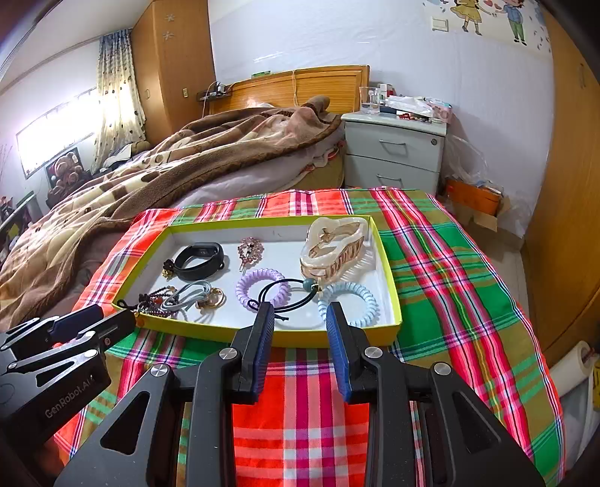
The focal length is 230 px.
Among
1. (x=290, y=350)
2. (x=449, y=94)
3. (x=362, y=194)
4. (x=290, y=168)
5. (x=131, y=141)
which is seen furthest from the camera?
(x=131, y=141)

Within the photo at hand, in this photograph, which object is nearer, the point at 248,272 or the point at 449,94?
the point at 248,272

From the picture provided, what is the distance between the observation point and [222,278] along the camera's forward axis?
0.24 metres

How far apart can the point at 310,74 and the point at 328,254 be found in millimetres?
1372

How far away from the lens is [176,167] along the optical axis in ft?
1.77

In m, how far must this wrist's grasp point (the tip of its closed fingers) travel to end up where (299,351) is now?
0.07

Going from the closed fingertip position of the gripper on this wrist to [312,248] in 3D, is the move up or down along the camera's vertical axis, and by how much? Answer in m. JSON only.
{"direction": "up", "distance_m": 0.039}

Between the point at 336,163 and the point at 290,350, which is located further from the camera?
the point at 336,163

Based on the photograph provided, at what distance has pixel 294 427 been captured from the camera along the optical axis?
127 millimetres

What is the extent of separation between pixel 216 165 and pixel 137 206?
0.25 metres

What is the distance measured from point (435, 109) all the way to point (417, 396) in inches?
44.35

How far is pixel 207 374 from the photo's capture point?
0.06 metres

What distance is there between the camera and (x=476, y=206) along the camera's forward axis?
815 millimetres

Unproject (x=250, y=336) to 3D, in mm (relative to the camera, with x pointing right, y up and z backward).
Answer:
(-19, -35, -89)

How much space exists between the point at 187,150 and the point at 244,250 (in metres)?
0.92

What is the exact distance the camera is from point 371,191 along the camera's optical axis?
37.9 cm

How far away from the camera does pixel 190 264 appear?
27.0 cm

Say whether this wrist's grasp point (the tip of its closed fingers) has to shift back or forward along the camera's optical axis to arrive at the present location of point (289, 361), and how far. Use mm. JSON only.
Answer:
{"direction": "forward", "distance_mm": 40}

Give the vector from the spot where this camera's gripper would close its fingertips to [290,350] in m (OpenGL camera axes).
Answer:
(-0.008, -0.045, -0.049)

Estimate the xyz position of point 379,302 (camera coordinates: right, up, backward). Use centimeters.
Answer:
(7.5, -4.7, -20.2)

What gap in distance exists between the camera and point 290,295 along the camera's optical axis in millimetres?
220

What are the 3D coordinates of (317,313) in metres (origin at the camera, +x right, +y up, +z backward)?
(0.017, -0.055, -0.202)

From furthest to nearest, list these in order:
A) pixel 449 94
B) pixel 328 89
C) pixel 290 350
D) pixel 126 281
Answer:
pixel 328 89, pixel 449 94, pixel 126 281, pixel 290 350

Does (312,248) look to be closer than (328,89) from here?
Yes

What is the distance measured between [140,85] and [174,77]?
610mm

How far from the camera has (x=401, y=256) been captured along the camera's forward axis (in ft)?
0.83

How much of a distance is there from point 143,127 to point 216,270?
2590 mm
